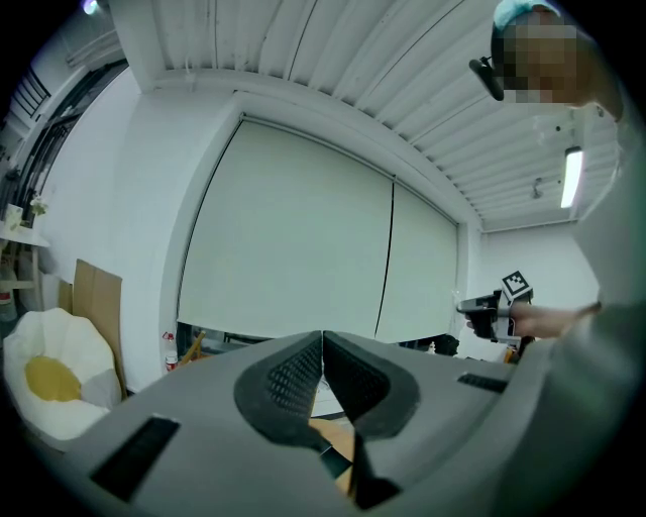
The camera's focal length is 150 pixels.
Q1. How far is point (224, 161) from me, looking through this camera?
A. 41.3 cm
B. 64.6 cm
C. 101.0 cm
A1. C

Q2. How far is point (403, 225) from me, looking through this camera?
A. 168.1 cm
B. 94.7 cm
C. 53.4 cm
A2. A

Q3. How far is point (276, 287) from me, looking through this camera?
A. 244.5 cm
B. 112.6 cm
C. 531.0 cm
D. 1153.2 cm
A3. B

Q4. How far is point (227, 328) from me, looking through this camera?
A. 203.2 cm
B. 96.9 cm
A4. B

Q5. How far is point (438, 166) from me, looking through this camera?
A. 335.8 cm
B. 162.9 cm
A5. B

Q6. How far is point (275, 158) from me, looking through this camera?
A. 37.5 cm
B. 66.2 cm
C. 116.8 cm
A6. C

